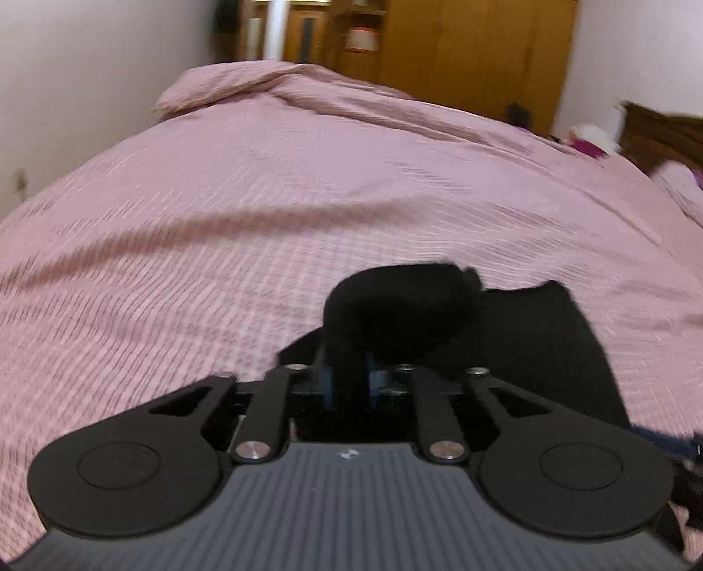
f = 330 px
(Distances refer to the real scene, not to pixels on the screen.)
Q: distance between the spot at pixel 577,59 and the spot at pixel 420,63?

The spot at pixel 577,59 and the spot at pixel 420,63 sit about 1.432 metres from each other.

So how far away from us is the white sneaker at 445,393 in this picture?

I can't find the white sneaker in this picture.

How long would a straight line from the spot at pixel 74,255 to the pink bedspread at 264,211 be?

The distance separating the spot at pixel 74,255 and the pink bedspread at 264,211 is roughly 0.188 metres.

Which of the spot at pixel 153,182 and the spot at pixel 371,53 is at the front, depth-wise?

In this photo, of the spot at pixel 153,182 and the spot at pixel 371,53, the one closer to the camera is the spot at pixel 153,182.

